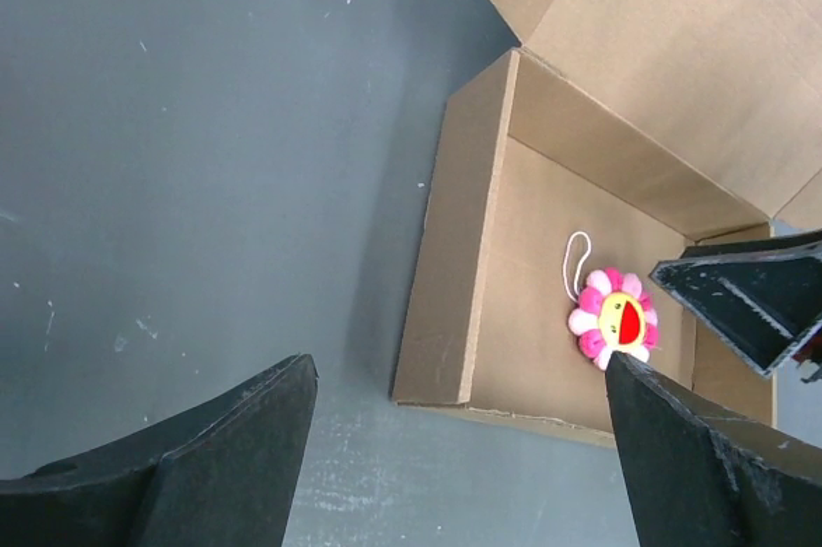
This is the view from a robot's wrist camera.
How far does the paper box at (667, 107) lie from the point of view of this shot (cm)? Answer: 32.1
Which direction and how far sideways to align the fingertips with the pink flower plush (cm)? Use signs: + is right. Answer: 10.0
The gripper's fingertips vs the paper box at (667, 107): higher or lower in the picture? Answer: lower
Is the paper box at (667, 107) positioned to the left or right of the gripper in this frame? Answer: right
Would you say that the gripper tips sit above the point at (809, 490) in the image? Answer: yes
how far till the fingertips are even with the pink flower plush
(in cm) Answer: 13.7
